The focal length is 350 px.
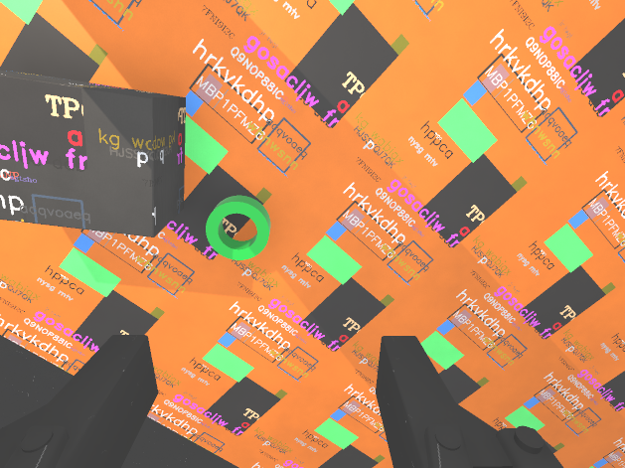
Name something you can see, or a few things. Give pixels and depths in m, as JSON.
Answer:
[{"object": "box", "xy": [86, 154], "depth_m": 0.211}]

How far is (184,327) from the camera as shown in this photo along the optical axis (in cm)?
33.9

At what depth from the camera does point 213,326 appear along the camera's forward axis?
0.341m

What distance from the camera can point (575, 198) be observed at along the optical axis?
1.014 ft

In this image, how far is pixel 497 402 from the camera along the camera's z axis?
1.296ft

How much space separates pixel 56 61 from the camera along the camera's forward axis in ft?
0.826

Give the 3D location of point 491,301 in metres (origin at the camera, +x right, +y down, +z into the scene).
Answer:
(0.176, 0.067, 0.345)

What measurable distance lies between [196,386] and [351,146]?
11.39 inches

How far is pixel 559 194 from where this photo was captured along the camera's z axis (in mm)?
307

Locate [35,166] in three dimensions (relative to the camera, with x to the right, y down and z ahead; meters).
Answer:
(-0.169, -0.041, 0.212)

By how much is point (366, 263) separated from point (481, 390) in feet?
0.691

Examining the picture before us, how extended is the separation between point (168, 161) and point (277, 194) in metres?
0.090

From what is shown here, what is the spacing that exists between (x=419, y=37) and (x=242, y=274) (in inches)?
9.50

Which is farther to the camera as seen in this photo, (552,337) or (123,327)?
(552,337)

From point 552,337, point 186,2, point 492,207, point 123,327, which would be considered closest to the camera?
point 186,2

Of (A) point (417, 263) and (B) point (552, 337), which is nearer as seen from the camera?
(A) point (417, 263)

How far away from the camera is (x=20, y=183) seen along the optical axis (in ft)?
0.708

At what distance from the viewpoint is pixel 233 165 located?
0.285 meters
